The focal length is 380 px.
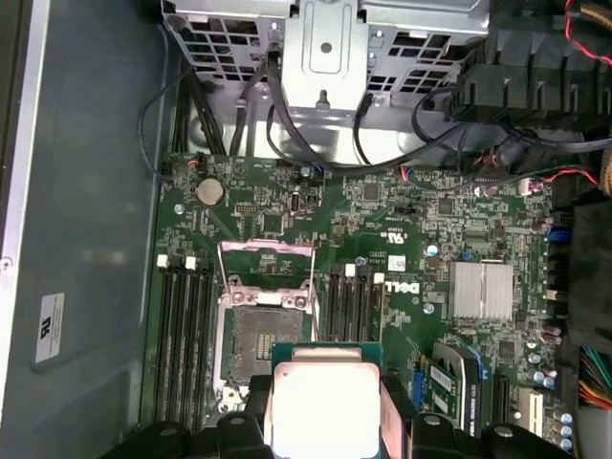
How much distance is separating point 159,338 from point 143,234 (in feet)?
0.25

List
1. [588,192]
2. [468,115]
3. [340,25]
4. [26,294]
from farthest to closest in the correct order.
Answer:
[588,192] → [468,115] → [340,25] → [26,294]

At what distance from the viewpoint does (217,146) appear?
305 mm

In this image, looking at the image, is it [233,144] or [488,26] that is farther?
[233,144]

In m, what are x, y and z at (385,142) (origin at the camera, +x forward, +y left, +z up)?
(0.309, -0.067, 0.074)

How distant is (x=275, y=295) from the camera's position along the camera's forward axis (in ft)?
0.92

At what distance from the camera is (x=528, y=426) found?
0.27 metres

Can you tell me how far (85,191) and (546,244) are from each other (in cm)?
31.8

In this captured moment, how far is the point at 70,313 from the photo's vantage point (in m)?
0.19

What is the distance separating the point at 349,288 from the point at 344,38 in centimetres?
16.6

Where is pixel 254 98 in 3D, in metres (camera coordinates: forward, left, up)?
(0.311, 0.040, 0.110)

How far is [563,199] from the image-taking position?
0.28m

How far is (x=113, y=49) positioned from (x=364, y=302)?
0.23 m

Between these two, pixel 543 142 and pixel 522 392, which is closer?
pixel 543 142

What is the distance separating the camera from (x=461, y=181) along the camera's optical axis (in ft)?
0.97

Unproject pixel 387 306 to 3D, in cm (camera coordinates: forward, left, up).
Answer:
(28.7, -6.3, -5.5)

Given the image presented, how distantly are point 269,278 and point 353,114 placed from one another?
13.5 centimetres

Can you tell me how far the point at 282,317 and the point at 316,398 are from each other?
135 mm

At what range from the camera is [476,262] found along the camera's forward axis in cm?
28.4

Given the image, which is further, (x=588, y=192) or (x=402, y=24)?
(x=588, y=192)

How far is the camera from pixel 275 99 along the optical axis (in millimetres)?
225

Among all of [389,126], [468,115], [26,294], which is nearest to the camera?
[26,294]

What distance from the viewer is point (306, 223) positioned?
0.954 ft
